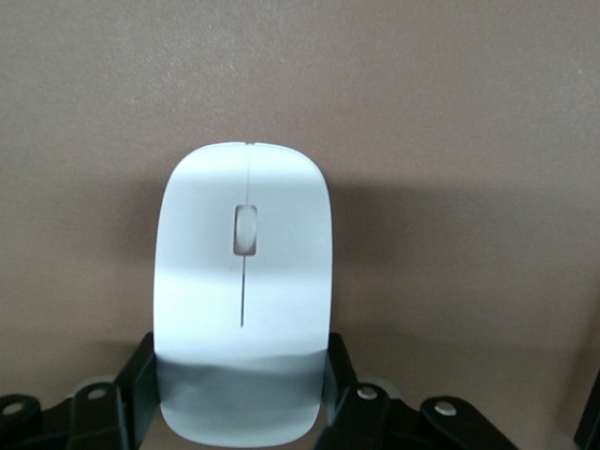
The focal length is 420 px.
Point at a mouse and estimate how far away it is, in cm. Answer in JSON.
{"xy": [242, 278], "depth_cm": 13.8}
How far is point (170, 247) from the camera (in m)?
0.137
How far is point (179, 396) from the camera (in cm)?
14.2
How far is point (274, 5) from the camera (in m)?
0.147
